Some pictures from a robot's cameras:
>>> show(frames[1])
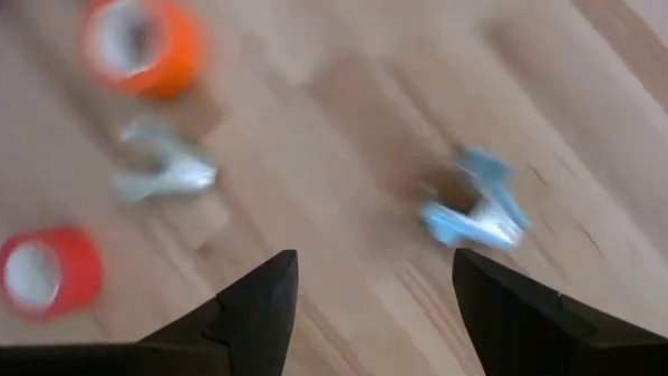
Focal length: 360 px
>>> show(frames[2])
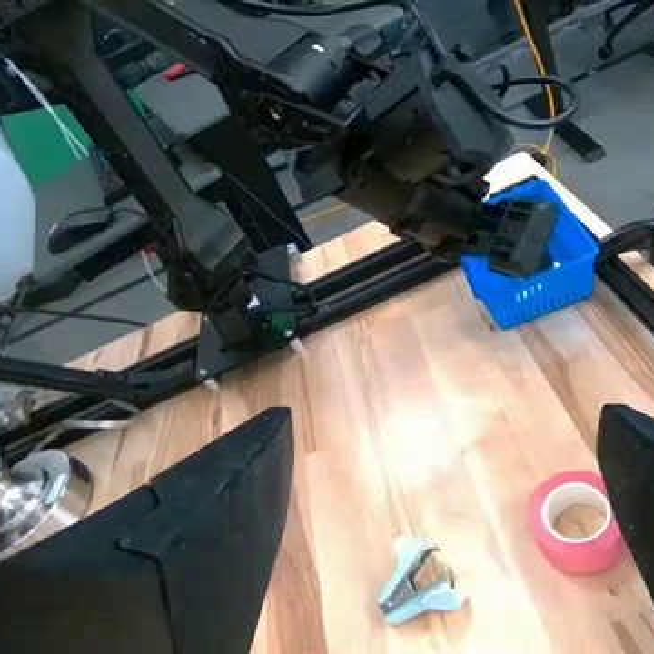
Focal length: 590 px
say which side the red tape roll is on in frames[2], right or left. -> Right.
